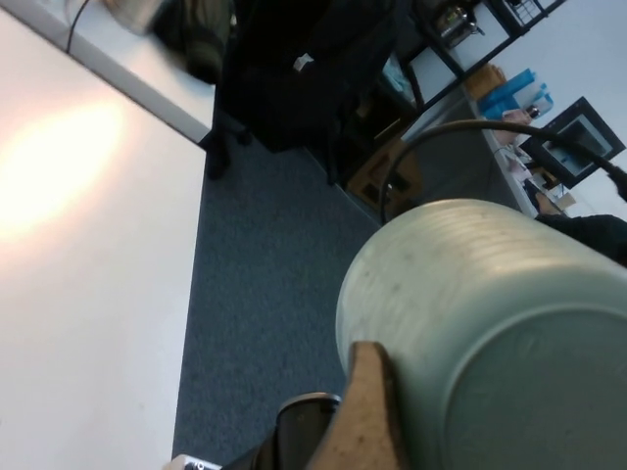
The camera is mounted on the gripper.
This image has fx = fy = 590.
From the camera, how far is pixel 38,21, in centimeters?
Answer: 80.8 cm
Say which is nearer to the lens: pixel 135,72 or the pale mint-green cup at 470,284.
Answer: The pale mint-green cup at 470,284
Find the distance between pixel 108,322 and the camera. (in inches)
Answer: 23.9 in
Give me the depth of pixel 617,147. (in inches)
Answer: 109.8 in
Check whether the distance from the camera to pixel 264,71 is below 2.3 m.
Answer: Yes
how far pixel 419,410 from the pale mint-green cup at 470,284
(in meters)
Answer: 0.023 m
